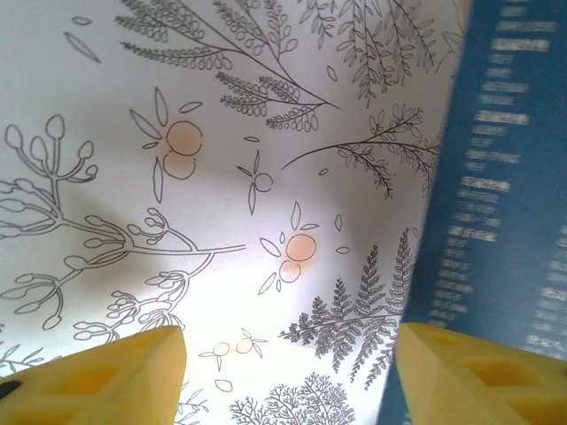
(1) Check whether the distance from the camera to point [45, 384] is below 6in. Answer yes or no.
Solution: Yes
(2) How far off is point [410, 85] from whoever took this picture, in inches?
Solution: ~5.2in
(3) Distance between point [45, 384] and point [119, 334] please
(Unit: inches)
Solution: ~1.9in
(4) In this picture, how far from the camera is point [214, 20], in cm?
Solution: ~9.8cm
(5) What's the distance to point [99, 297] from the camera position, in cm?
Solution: ~10.4cm
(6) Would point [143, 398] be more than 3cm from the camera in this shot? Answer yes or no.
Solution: Yes
